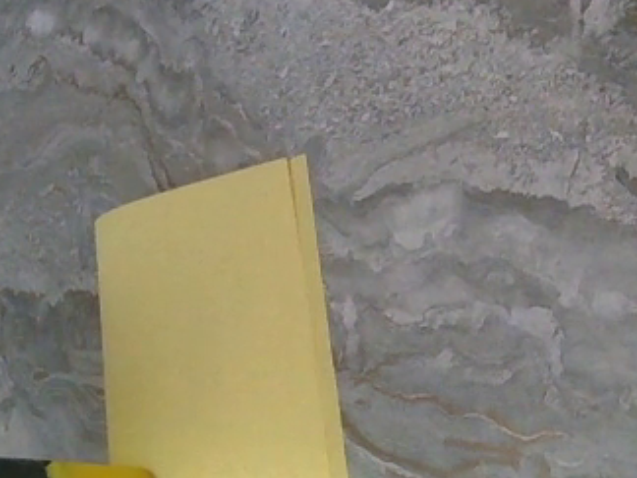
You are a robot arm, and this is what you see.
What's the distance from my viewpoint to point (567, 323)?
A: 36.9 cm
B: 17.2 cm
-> B
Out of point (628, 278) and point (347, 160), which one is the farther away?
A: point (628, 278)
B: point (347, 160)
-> B
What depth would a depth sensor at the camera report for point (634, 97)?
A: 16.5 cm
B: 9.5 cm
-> A
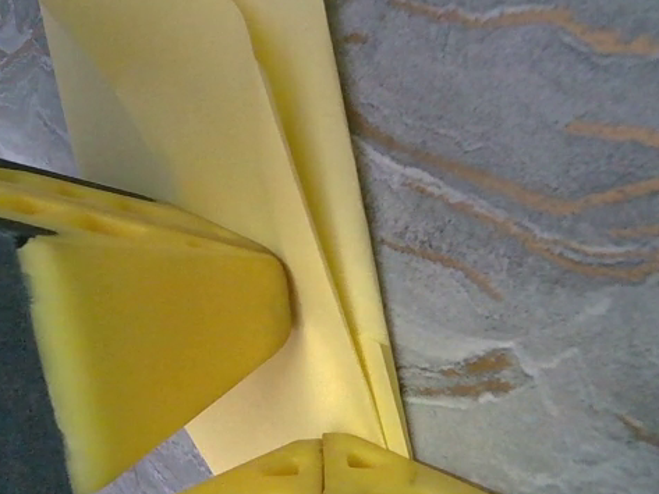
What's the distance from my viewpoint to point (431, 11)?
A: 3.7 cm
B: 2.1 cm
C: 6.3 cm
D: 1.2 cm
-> C
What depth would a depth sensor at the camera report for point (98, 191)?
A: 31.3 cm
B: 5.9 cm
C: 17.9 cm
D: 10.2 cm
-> D
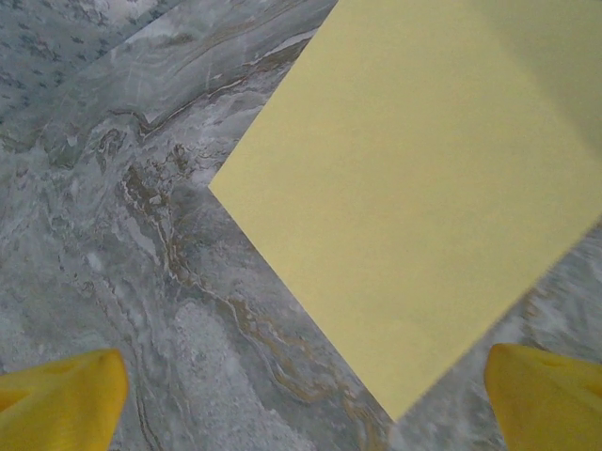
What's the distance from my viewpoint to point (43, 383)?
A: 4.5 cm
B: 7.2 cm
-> B
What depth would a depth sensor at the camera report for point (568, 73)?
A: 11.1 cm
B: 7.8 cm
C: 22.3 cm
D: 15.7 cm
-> D
